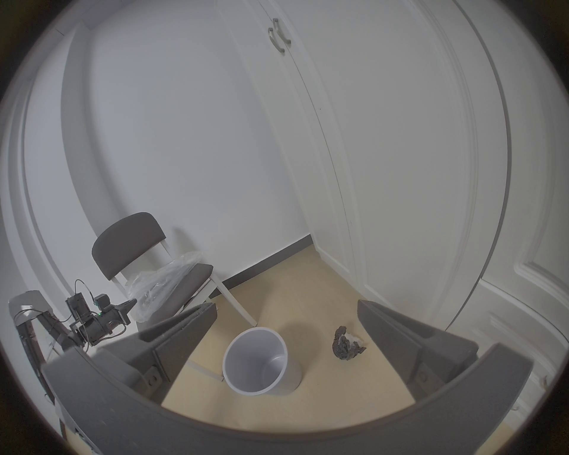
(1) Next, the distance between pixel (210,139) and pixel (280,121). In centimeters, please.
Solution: 47.8 cm
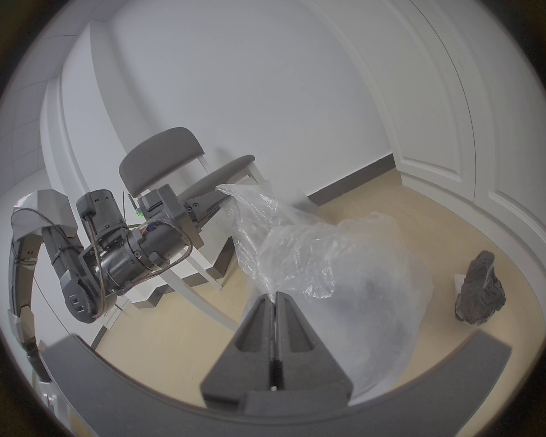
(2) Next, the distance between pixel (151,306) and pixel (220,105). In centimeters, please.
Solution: 158.4 cm
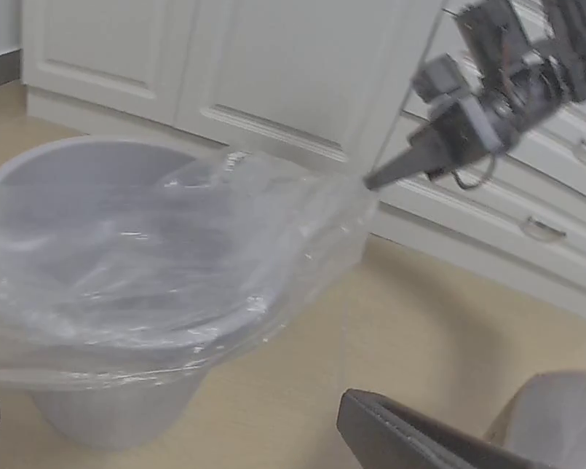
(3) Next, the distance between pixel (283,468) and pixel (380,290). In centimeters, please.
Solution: 37.9 cm
